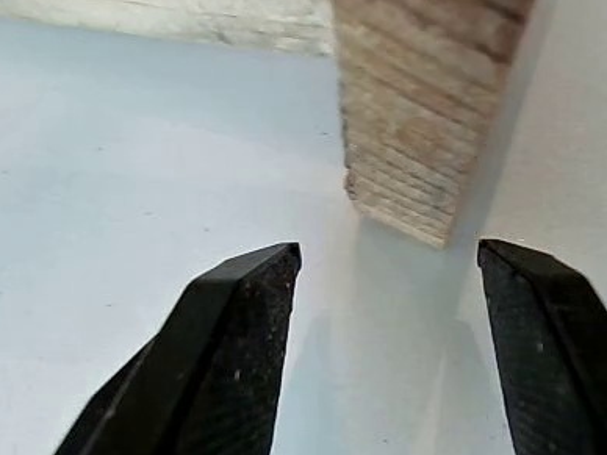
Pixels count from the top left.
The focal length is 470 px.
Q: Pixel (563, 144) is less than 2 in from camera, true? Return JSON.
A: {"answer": false}
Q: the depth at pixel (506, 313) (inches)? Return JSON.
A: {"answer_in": 3.0}
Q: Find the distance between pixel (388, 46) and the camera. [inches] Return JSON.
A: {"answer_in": 2.8}
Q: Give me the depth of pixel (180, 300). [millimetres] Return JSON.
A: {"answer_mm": 73}
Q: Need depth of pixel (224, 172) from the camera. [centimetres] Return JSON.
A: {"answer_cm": 14.0}
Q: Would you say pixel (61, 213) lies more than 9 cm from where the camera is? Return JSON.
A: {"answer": true}
